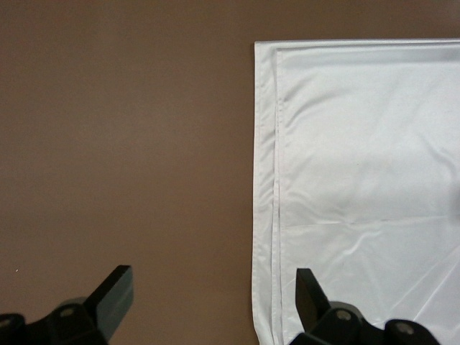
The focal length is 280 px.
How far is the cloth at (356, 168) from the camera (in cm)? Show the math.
Actual size ≈ 55.0 cm
Opposite edges: (356, 40), (356, 305)
Size in the image = 305 - 40 = 265 px
Depth = focal length × actual size / size in the image = 280 × 55.0 / 265 = 58.1 cm
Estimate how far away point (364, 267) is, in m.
0.590
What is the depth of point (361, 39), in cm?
53.9
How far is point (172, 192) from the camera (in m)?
0.578
